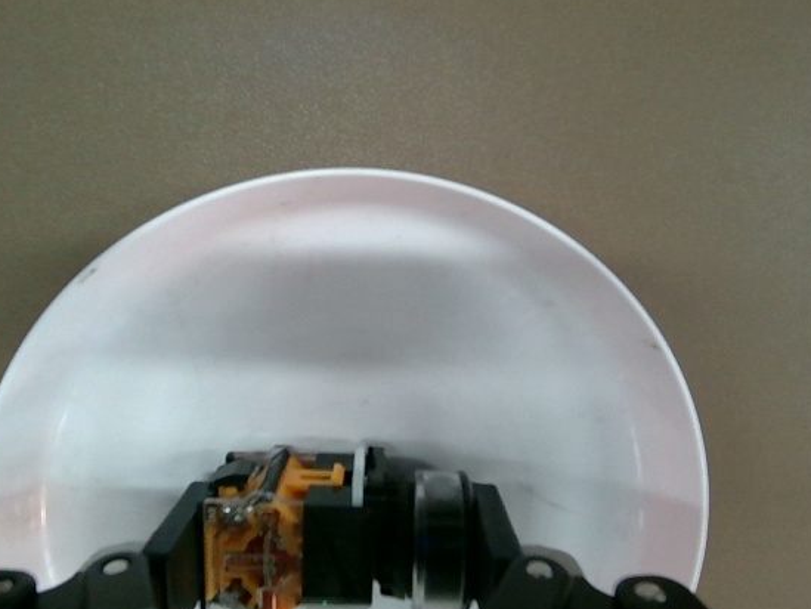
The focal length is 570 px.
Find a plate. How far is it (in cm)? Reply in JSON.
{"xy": [316, 308], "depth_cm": 15.1}
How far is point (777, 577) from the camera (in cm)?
17.7
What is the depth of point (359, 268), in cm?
14.8
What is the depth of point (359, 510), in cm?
13.4
